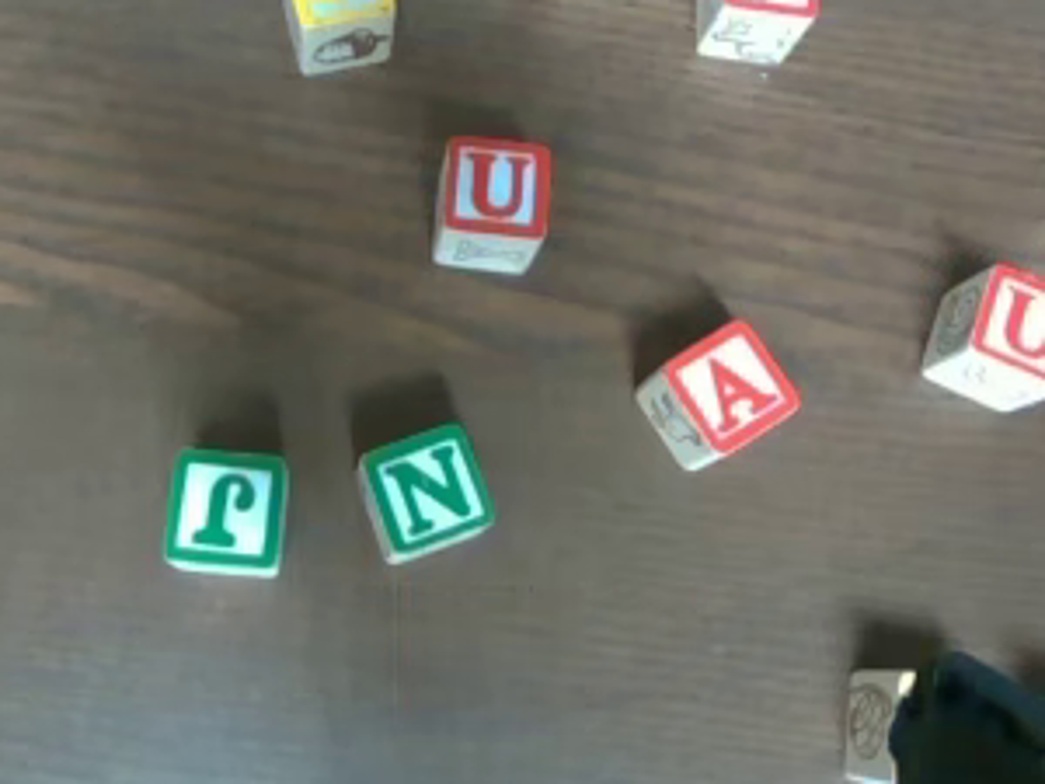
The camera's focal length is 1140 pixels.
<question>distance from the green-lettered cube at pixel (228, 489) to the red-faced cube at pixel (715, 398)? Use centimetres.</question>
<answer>13.7</answer>
